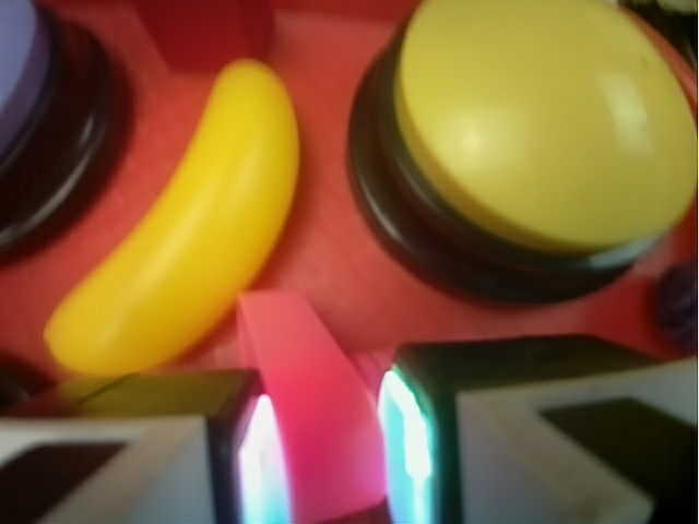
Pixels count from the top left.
Pixel (350, 343) lies at roughly 3.6 in from the camera.
Pixel (362, 260) is more remote from the camera than the toy banana seen at (186, 235) by 0.8 in.
The yellow button seen at (542, 121) is at a depth of 2.5 in.
Relative to the camera, pixel (108, 211) sits at a depth of 3.9 in.
The distance from the yellow button seen at (542, 121) to the toy banana seen at (186, 235) is 2.9 in.
Pixel (418, 25) appears at a camera distance of 2.8 in.
Of pixel (76, 90) and pixel (638, 56), the one with the larger depth is pixel (76, 90).
